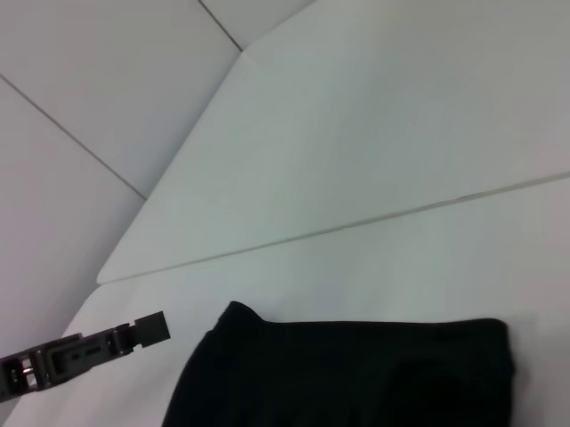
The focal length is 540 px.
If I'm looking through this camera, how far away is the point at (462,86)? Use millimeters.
about 483 mm
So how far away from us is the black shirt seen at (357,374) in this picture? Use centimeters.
about 33.3 cm
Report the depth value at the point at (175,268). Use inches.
about 25.0 in
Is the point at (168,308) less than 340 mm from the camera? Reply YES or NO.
NO
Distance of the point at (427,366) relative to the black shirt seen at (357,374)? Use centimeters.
about 5.2 cm
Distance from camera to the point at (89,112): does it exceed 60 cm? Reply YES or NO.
YES
